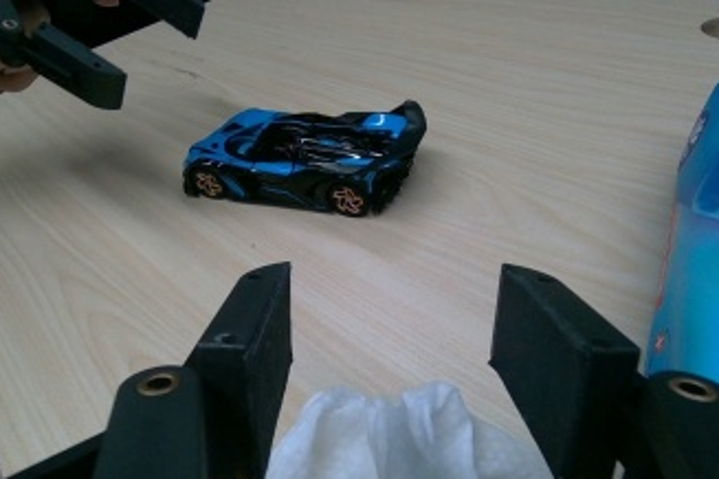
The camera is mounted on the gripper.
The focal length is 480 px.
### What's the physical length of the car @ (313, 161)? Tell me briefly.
I'd put the car @ (313, 161) at 13.3 cm.

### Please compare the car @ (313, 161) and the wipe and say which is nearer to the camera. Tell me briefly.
The wipe.

